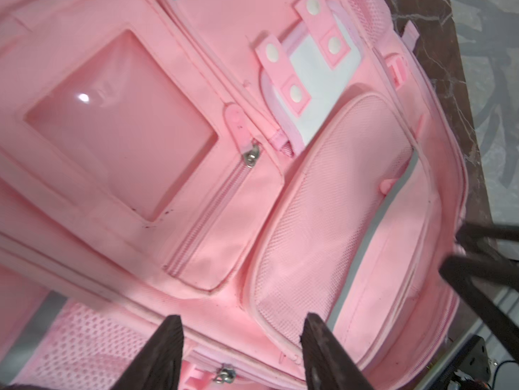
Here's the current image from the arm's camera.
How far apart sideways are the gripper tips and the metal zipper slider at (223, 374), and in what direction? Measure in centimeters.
Something like 1.2 cm left.
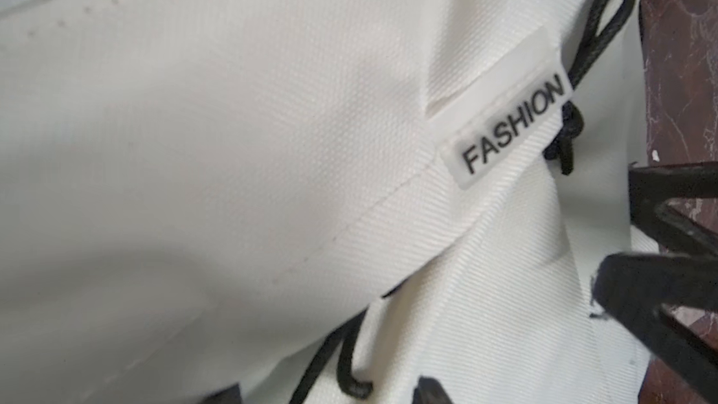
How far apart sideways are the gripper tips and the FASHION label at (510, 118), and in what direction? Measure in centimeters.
Something like 4.7 cm right.
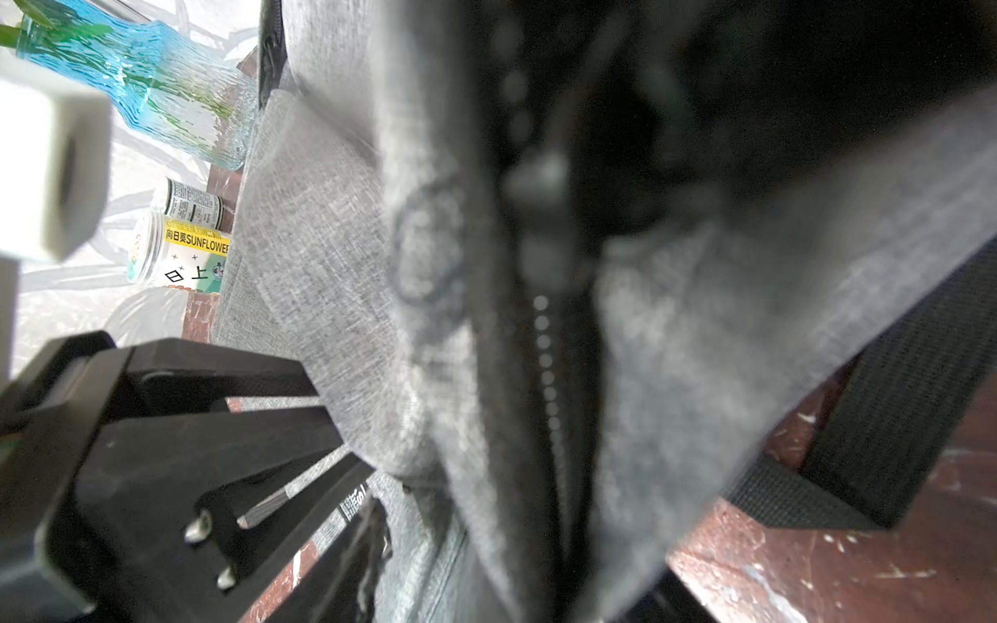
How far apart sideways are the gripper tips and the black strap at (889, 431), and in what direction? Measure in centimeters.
Something like 12.7 cm right.
